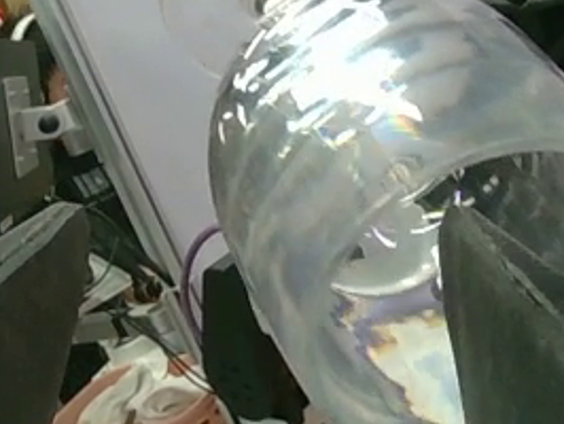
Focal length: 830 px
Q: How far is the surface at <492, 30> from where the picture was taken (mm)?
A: 156mm or so.
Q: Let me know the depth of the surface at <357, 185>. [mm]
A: The camera is 139mm from the surface at <357, 185>.
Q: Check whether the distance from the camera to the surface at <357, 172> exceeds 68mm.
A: Yes
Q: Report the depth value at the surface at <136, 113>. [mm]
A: Roughly 966mm from the viewpoint.
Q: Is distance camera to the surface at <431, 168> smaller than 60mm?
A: No
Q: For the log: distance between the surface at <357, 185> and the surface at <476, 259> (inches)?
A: roughly 1.0in
